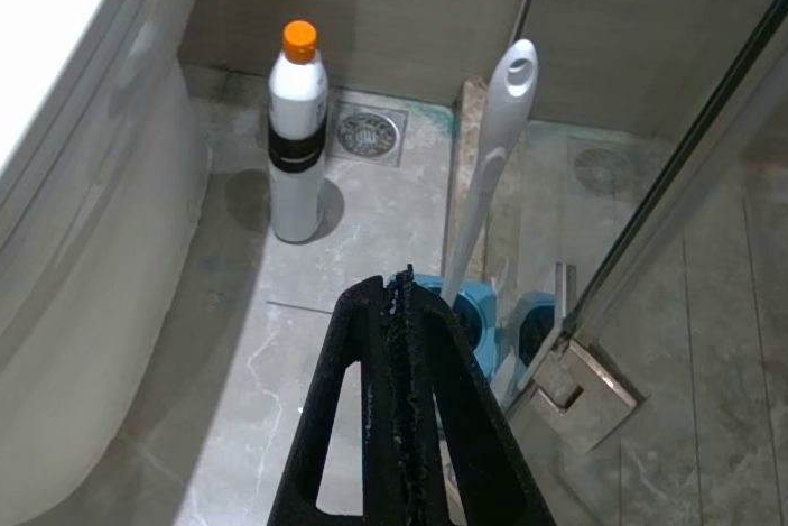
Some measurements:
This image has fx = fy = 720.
Input: Before I do anything, I need to know how wide the item at (297, 135) is. Report lengths in cm. Tell me briefly.
Output: 6 cm
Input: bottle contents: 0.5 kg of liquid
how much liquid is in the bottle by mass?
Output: 0.5 kg
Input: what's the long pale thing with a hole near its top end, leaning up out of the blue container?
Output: It looks like the handle of a toilet brush sitting in its holder.
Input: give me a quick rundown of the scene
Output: It's a bathroom corner with grey marble-look tiles, a white toilet or similar fixture on the left and a glass panel on the right. A white bottle with an orange cap stands near a metal floor drain, and a pale-handled brush sits in a blue holder. A black gripper reaches in from the bottom of the frame.
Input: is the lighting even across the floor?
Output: No, there's a strong shadow on the left
Input: How far away from the viewer does the item at (297, 135) sit? Report lengths in cm. Tell me briefly.
Output: About 69 cm from the camera.
